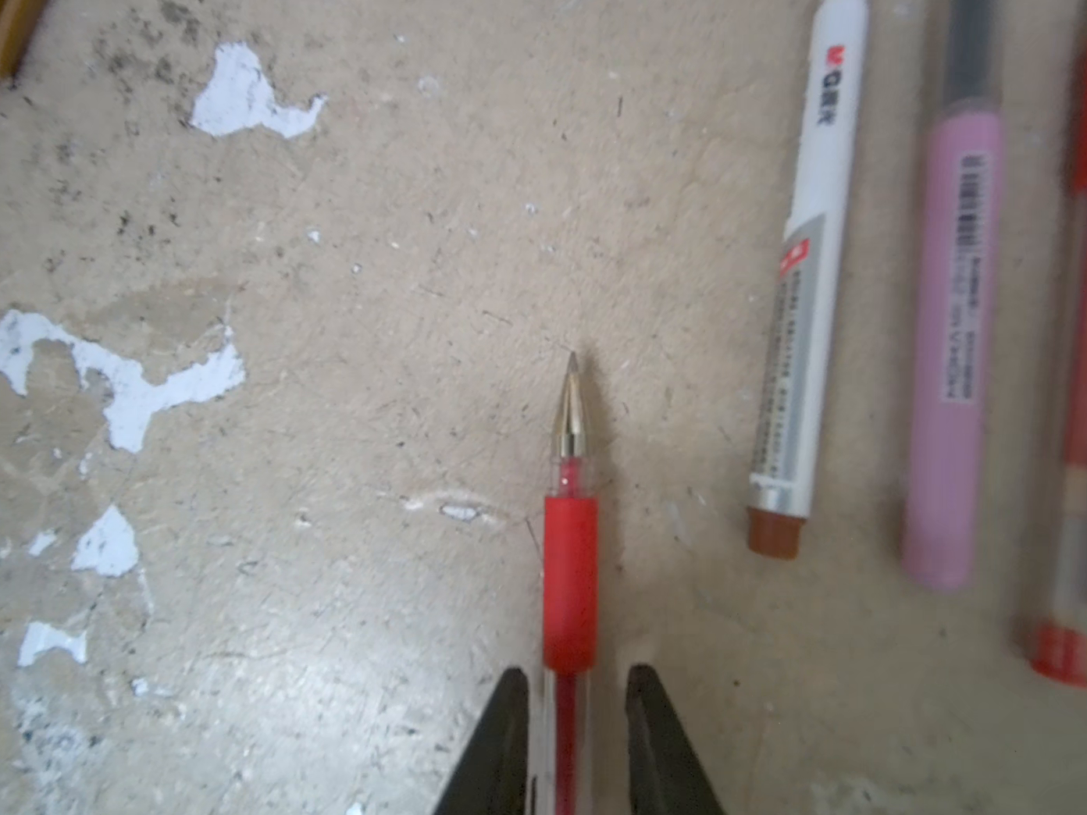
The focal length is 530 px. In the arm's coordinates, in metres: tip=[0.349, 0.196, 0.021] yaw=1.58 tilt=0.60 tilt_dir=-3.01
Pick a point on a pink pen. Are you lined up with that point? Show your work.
Pink pen: at (961, 205)
Where the gripper would land, going straight down: (575, 695)
Offset right in the image ≈ 0.070 m
Offset up in the image ≈ 0.083 m
Image right, in the arm's axes = (cos(yaw), sin(yaw)) = (cos(1.58), sin(1.58)) = (-0.009, 1.000)
Image up, in the arm's axes = (-sin(yaw), cos(yaw)) = (-1.000, -0.009)
Move = offset right × image right + offset up × image up = 0.070 × (-0.009, 1.000) + 0.083 × (-1.000, -0.009) = (-0.084, 0.069) m
Goal = tip + move = (0.349, 0.196) + (-0.084, 0.069) = (0.265, 0.265) m
Distance to move = √((-0.084)² + 0.069²) = 0.109 m
Lined up (within 0.02 m)? 0.109 ≥ 0.02, so no
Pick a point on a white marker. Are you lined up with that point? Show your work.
White marker: at (785, 459)
Where the gripper would land, going straight down: (575, 695)
Offset right in the image ≈ 0.037 m
Offset up in the image ≈ 0.041 m
Image right, in the arm's axes = (cos(yaw), sin(yaw)) = (cos(1.58), sin(1.58)) = (-0.009, 1.000)
Image up, in the arm's axes = (-sin(yaw), cos(yaw)) = (-1.000, -0.009)
Move = offset right × image right + offset up × image up = 0.037 × (-0.009, 1.000) + 0.041 × (-1.000, -0.009) = (-0.041, 0.037) m
Goal = tip + move = (0.349, 0.196) + (-0.041, 0.037) = (0.308, 0.233) m
Distance to move = √((-0.041)² + 0.037²) = 0.055 m
Lined up (within 0.02 m)? 0.055 ≥ 0.02, so no
